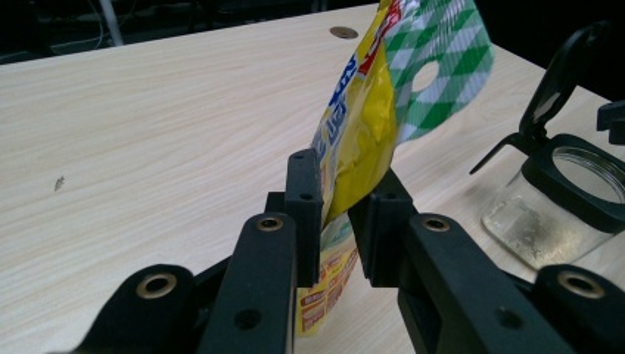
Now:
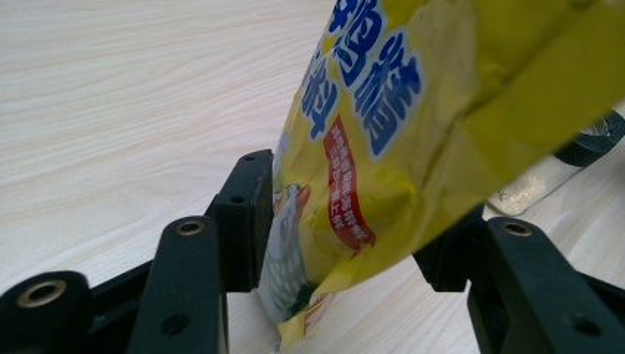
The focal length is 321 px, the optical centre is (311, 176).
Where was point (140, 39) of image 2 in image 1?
[192, 113]
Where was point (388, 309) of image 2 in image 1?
out of view
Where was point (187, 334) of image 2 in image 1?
on the gripper
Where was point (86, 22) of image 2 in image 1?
[146, 102]
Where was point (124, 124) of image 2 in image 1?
[185, 199]
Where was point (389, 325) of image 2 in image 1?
out of view
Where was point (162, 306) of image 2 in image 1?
on the gripper
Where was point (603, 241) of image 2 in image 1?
out of view
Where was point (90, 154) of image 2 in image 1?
[160, 230]
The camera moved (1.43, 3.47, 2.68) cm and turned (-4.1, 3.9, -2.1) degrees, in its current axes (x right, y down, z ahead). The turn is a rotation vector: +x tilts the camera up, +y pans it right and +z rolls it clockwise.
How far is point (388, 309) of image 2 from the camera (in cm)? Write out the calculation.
Match in image 1: out of view, so can't triangulate
Depth by eye ≈ 19.0 cm
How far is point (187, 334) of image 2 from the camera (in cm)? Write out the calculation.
Match in image 1: it moves with the camera, so can't triangulate
Depth by eye ≈ 4.8 cm
